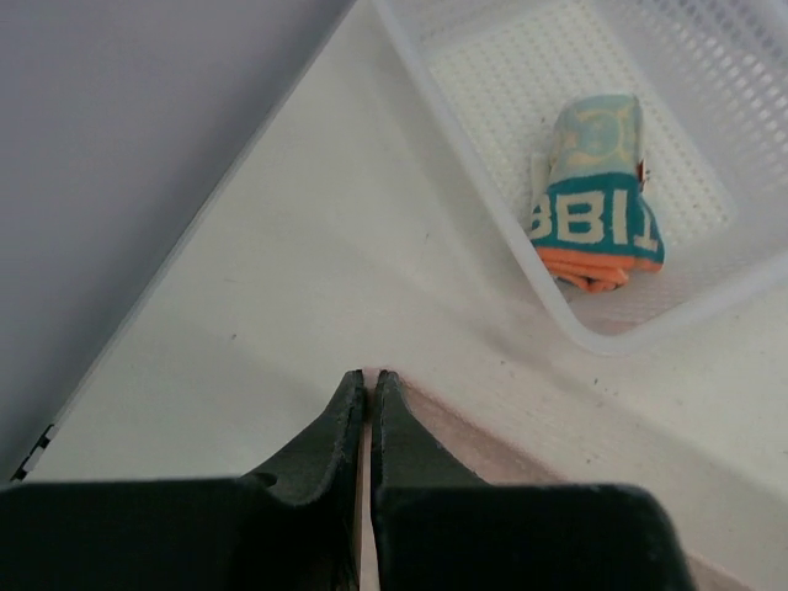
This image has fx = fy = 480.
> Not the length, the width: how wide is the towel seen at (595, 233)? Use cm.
~7.9 centimetres.
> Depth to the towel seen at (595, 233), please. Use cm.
~34.9 centimetres.
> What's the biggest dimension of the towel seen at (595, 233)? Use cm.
~14.5 centimetres.
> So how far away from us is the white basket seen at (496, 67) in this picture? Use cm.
~44.4 centimetres.
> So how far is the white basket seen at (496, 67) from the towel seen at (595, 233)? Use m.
~0.200 metres.
